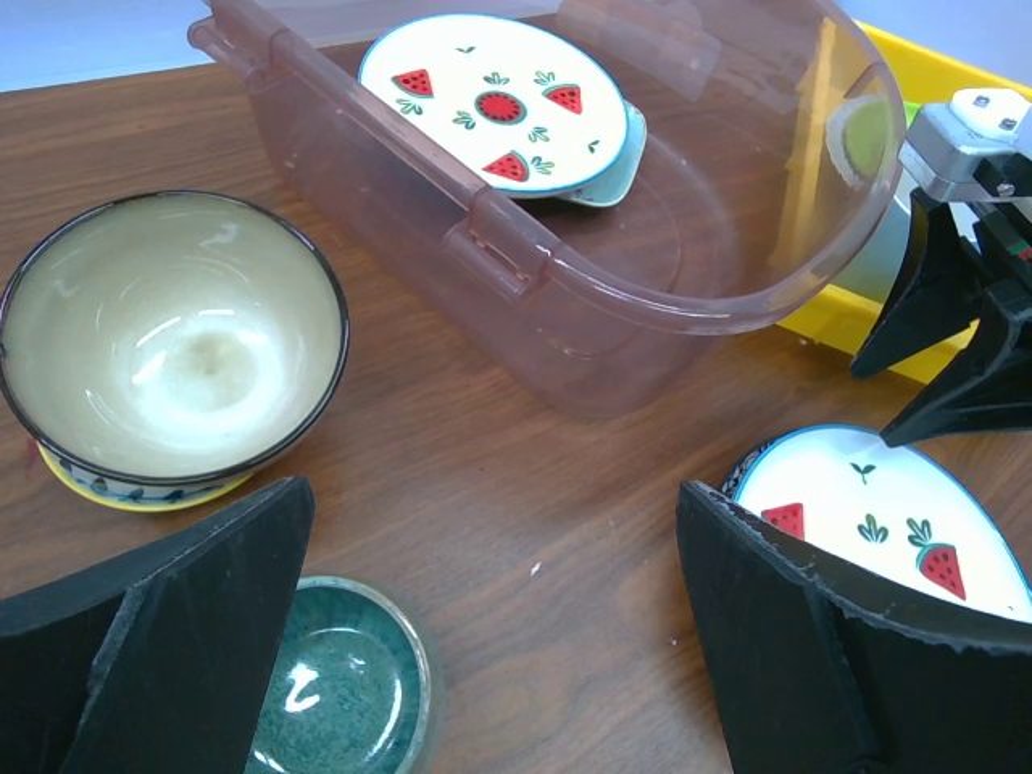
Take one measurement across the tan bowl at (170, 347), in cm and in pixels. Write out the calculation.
True span ≈ 13.0 cm
Edge pixels: (29, 435), (315, 247)
Span in the image = sqrt((315 - 29)^2 + (435 - 247)^2) = 342 px
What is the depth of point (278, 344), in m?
0.300
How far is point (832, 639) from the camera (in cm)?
7.6
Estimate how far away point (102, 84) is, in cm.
47.3
